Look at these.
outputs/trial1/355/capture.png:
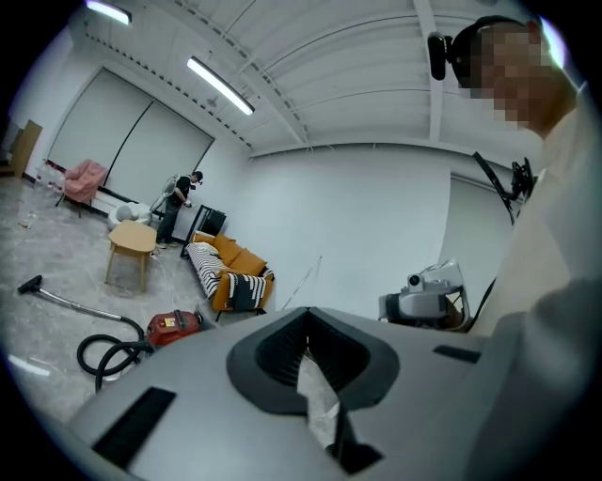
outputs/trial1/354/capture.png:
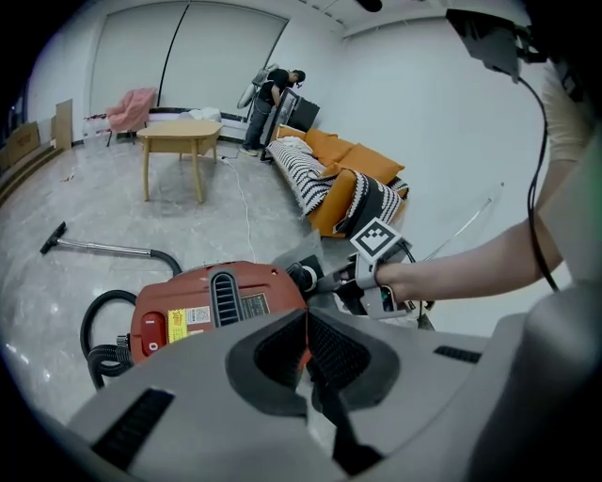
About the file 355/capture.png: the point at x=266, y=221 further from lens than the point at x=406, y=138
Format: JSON {"answer": true}
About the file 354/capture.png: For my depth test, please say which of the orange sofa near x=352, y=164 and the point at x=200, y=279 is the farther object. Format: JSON {"answer": "orange sofa near x=352, y=164"}
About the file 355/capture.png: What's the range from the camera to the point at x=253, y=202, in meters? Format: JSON {"answer_m": 2.69}
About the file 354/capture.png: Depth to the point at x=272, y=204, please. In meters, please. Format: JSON {"answer_m": 1.19}
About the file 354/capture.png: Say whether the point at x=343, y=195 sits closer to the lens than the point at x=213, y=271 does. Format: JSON {"answer": false}
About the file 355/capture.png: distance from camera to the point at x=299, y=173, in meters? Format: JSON {"answer_m": 2.24}
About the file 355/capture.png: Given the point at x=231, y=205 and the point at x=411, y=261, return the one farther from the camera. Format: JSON {"answer": "point at x=231, y=205"}
